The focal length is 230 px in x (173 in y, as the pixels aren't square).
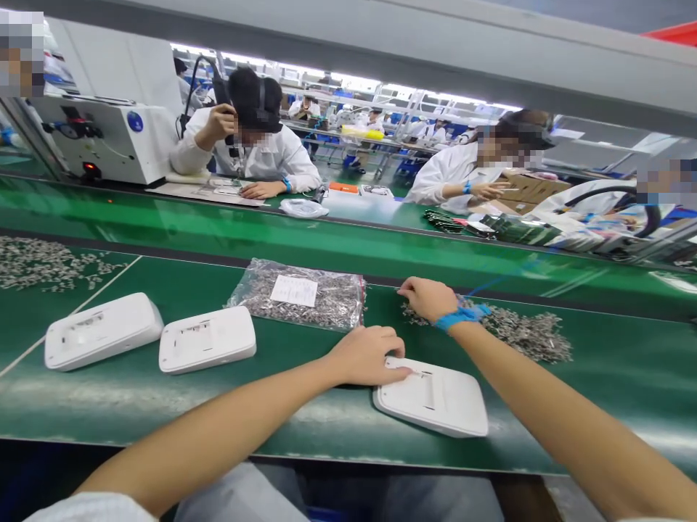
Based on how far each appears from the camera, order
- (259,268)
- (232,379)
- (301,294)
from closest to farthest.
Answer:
(232,379)
(301,294)
(259,268)

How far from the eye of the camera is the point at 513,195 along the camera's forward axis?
3.250 meters

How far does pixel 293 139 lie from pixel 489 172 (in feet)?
3.162

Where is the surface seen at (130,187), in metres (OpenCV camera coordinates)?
(-0.734, -0.330, 0.652)

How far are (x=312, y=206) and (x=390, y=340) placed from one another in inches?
24.37

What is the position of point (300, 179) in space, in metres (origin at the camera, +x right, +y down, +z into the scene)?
(-0.194, -0.432, 0.892)

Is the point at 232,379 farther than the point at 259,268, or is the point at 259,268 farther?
the point at 259,268

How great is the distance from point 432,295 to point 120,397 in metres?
0.467

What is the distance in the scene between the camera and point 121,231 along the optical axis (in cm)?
76.3

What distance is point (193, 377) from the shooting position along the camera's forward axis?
275mm

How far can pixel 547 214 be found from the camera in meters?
1.176

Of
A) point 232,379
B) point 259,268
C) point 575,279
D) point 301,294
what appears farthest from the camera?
point 575,279

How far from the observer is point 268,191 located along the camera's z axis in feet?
2.648

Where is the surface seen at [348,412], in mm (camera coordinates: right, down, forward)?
(-2, 263, 303)

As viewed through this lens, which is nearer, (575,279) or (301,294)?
(301,294)

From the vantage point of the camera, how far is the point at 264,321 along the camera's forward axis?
0.375m

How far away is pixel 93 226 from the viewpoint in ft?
2.347

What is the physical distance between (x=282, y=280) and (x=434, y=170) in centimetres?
108.5

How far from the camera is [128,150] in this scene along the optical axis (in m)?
0.557

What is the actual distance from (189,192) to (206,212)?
0.218 metres

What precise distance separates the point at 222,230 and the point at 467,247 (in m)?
1.169

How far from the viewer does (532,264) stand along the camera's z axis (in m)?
1.222
